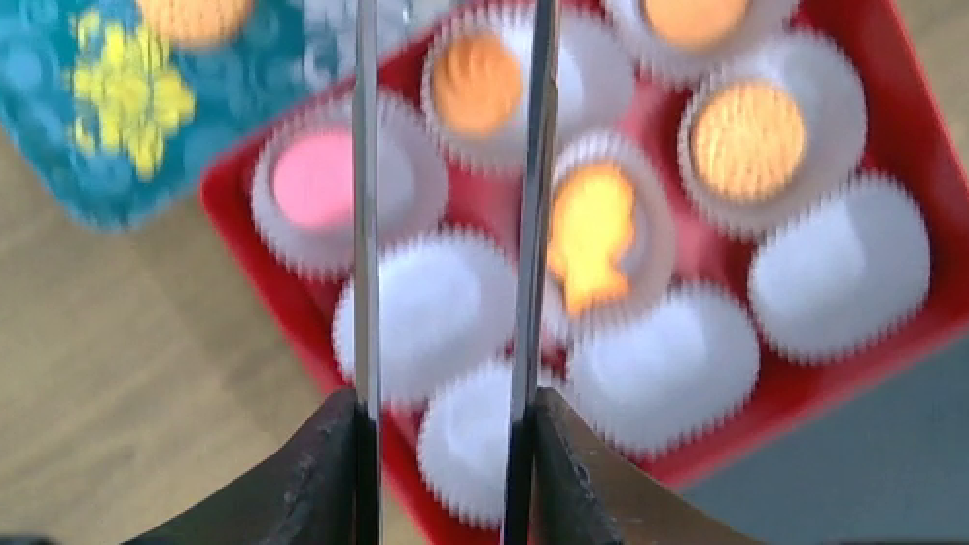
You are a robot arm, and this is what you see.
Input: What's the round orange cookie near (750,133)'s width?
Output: 0.05m
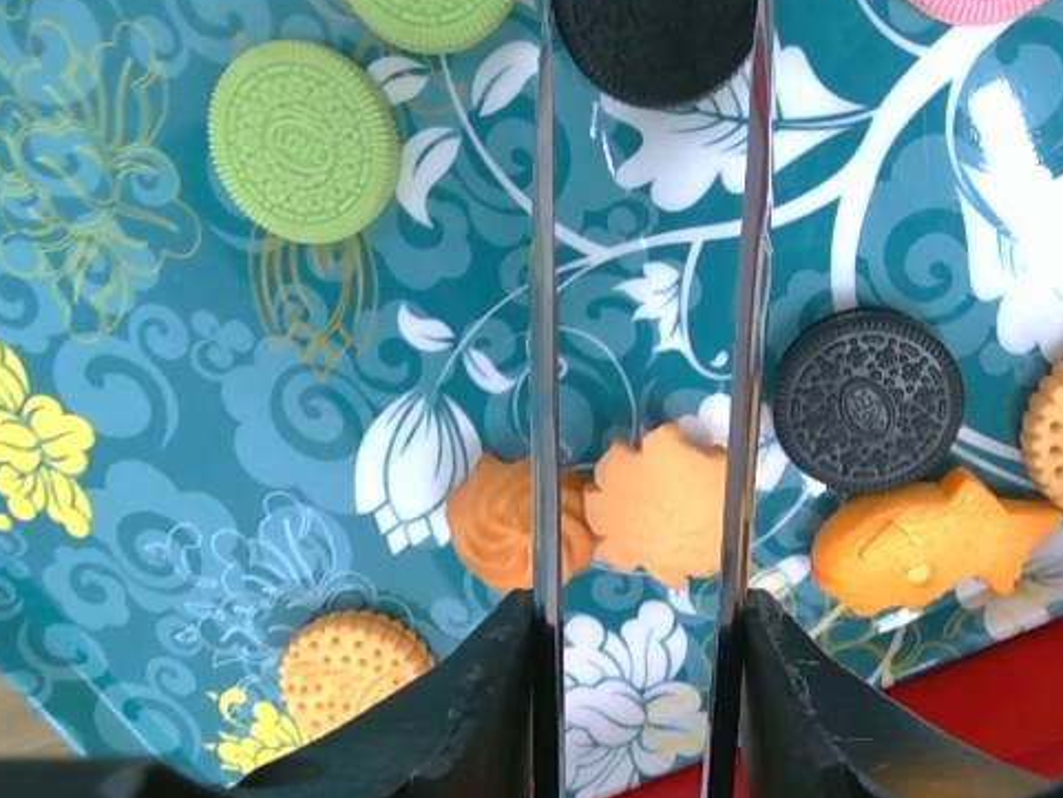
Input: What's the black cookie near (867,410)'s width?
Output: 0.04m
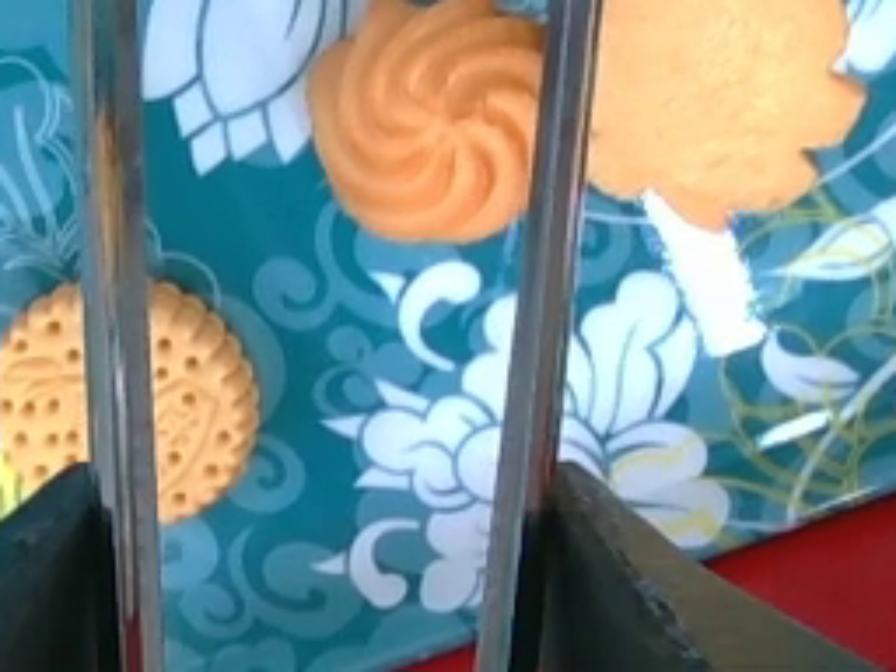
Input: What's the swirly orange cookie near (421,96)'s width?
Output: 0.03m
